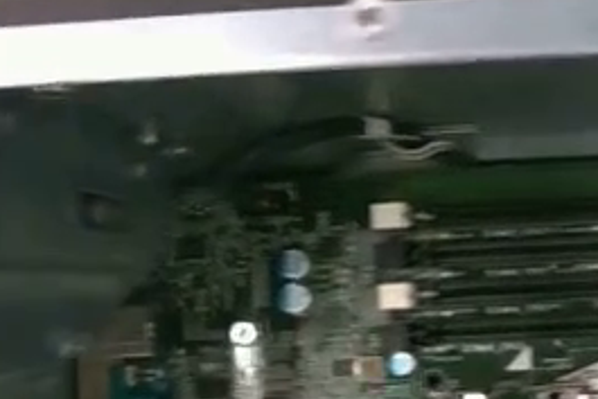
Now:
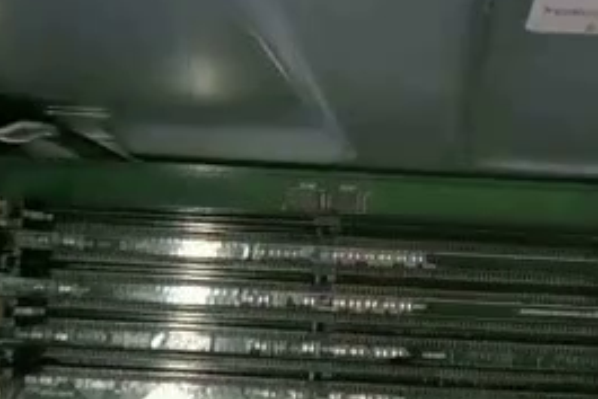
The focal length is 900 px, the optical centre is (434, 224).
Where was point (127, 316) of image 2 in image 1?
[499, 290]
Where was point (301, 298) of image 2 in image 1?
out of view
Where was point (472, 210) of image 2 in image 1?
out of view
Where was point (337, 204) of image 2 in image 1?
out of view
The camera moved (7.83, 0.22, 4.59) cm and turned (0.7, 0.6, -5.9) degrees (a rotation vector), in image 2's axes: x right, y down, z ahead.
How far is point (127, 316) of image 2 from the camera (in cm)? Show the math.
Same point in image 1: (499, 290)
Lens distortion: small
Without the rotation = (499, 290) rotated by (-0.7, -0.6, 5.9) degrees = (482, 307)
Shift in x = 482 - 127 = 355 px
Pixels from centre = 482 - 434 = 48 px
Depth = (focal length * move right - pixels from centre * move ahead) / shift = (900 * 7.83 - 48 * 4.59) / 355 = (7047 - 220.32) / 355 = 6826.68 / 355 = 19.2 cm
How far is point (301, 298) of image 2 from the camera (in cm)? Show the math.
Same point in image 1: out of view, so can't triangulate
Estimated depth ≈ 19.1 cm
